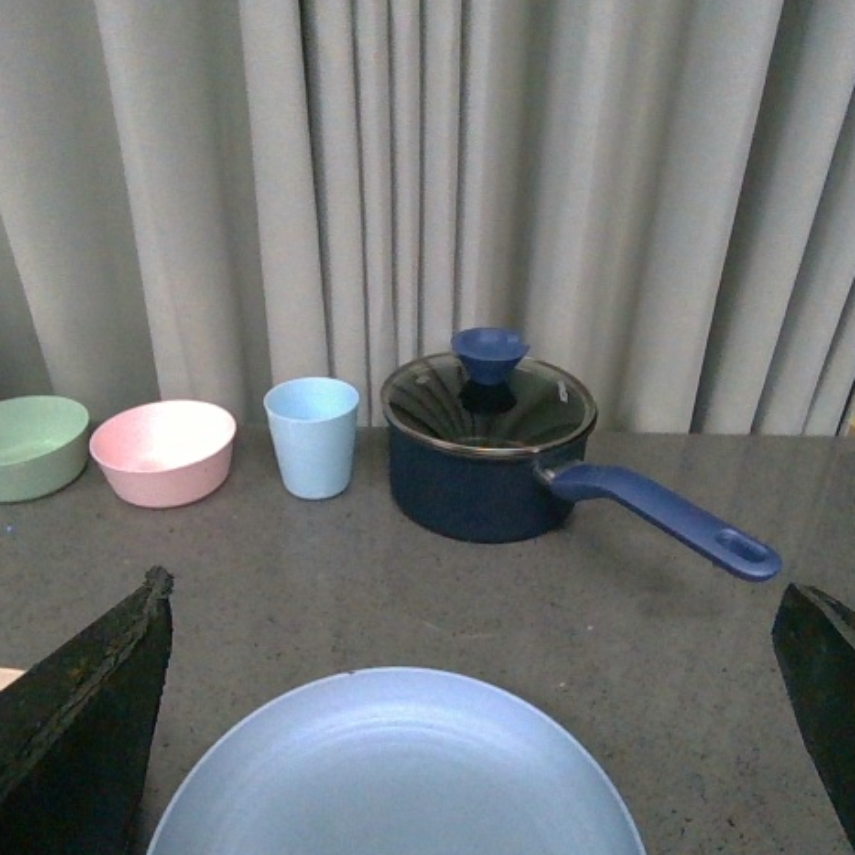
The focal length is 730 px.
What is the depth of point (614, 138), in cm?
57.7
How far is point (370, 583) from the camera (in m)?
0.513
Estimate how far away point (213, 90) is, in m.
0.570
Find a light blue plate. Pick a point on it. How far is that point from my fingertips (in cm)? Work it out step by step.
Where the fingertips would meet: pixel (464, 604), depth ≈ 10.0 cm
Light blue plate: pixel (398, 771), depth ≈ 37.9 cm
Ahead = object depth − fingertip depth = 37.9 − 10.0 = 27.9 cm
Right of the fingertips ≈ -1.3 cm
Down from the fingertips ≈ 15.0 cm
Distance = √(ahead² + right² + down²) = √(27.9² + (-1.3)² + 15.0²) = 31.7 cm
